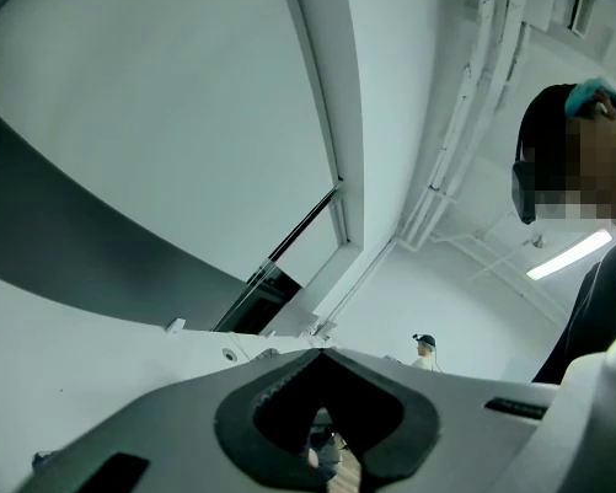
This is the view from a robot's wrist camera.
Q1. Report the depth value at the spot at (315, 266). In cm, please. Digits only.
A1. 163.8

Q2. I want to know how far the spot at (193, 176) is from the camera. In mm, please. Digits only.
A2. 484

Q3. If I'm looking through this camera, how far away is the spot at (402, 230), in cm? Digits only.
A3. 268.3

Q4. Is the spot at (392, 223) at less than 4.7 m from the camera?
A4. yes

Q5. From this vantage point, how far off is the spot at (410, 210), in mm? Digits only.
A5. 2397

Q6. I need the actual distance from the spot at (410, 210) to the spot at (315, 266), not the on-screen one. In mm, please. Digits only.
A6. 1706

